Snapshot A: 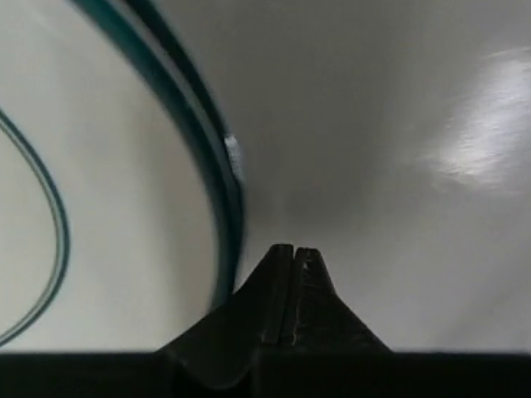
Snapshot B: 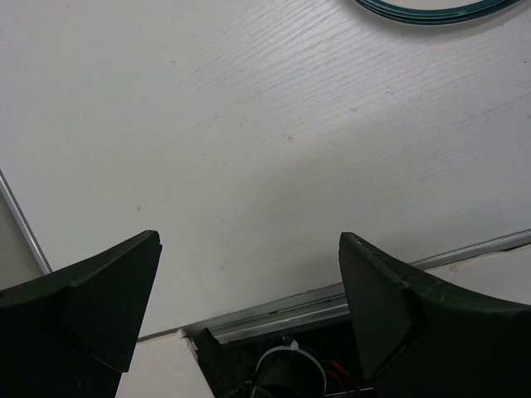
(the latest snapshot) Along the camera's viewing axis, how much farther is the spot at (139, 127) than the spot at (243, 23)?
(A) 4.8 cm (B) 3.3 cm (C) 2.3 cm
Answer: (A)
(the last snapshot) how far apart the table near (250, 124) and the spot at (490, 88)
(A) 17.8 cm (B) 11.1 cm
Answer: (A)
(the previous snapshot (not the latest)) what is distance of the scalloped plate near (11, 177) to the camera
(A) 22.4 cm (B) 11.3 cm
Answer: (B)
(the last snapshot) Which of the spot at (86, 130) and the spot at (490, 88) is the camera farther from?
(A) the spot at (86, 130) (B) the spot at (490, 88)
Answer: (A)
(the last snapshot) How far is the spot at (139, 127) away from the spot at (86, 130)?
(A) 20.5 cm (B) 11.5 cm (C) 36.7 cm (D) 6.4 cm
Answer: (D)
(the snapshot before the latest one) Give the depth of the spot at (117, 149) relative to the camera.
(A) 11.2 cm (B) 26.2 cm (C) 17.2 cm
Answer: (A)
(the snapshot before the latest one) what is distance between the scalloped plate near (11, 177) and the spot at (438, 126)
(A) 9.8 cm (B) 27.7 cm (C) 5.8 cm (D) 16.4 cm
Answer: (A)
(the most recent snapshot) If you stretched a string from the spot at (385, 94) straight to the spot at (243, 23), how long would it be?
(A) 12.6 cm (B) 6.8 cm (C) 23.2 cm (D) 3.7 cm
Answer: (A)
